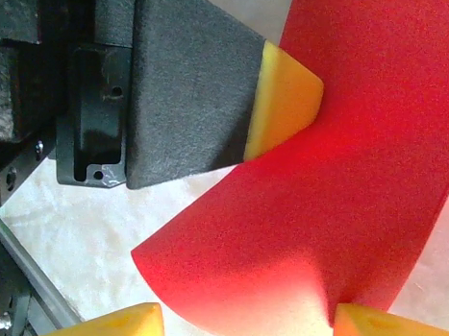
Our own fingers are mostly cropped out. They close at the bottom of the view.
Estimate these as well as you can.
wrist view, how much up or down to line the jaws with the red paper sheet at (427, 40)? Answer: 61 millimetres up.
Is the red paper sheet to the gripper's left or to its right? Answer: Right.
how far forward along the tool axis is the red paper sheet relative to the finger tips Answer: Around 54 millimetres.
